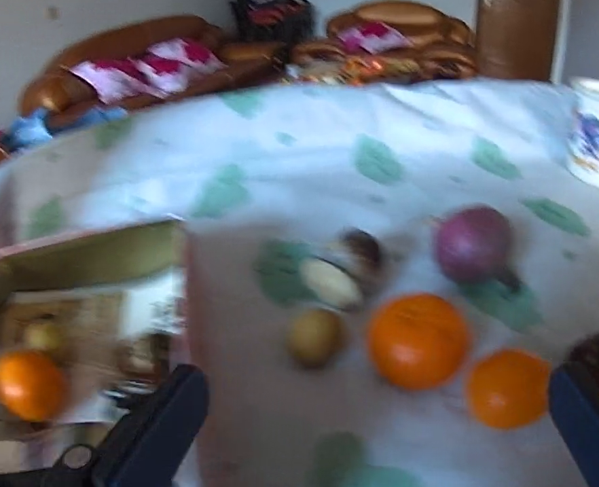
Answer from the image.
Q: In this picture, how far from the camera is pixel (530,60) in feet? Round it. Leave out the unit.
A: 11
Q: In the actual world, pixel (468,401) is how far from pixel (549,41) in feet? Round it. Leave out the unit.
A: 15
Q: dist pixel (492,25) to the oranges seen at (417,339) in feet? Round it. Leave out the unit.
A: 14
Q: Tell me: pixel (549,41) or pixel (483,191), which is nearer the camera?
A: pixel (483,191)
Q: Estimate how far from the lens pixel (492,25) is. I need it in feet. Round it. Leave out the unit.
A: 11
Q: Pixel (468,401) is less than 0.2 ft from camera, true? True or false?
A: False.
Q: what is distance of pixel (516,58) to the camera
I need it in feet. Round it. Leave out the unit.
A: 12
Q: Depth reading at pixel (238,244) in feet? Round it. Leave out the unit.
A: 1
